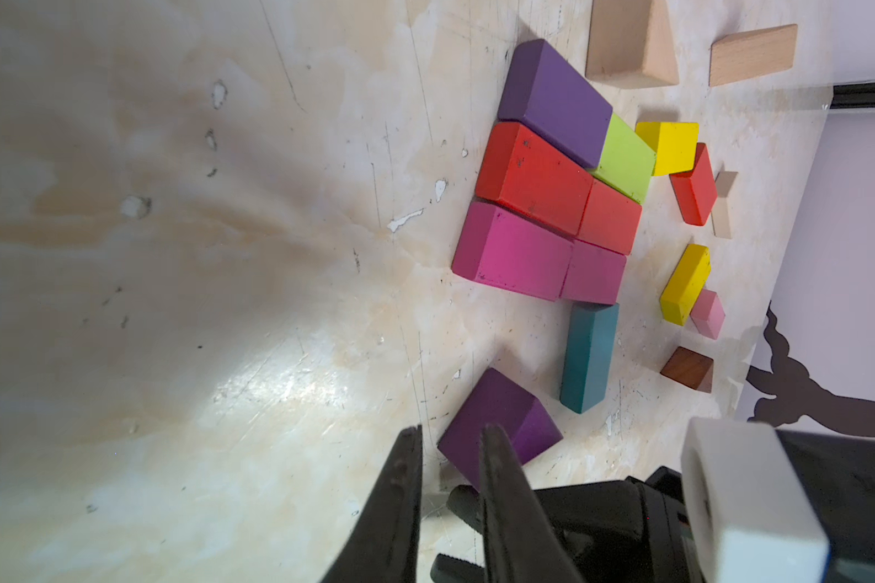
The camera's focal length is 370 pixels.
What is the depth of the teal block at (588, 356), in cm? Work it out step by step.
True size ~ 6.3 cm
Edges: (580, 413), (596, 304)
Size in the image = sqrt((596 - 580)**2 + (413 - 304)**2) = 110 px
Depth = focal length * true size / size in the image = 370 * 6.3 / 110 = 21.2 cm
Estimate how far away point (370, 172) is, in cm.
12.2
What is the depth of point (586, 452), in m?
0.272
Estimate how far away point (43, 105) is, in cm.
7.4
